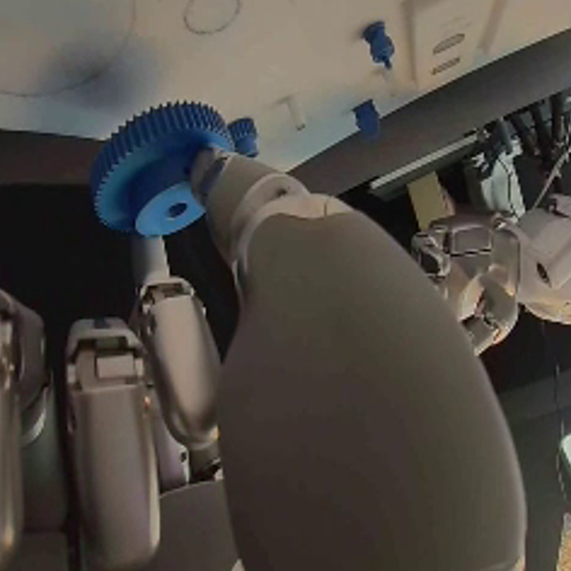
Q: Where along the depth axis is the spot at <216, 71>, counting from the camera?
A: ~5.8 inches
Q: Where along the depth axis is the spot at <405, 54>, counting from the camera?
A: ~7.9 inches
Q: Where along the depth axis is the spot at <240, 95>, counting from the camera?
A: ~7.1 inches
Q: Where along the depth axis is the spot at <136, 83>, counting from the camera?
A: ~5.0 inches
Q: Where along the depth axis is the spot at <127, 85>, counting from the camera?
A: ~4.9 inches
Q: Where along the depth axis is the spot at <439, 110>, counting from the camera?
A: ~14.5 inches
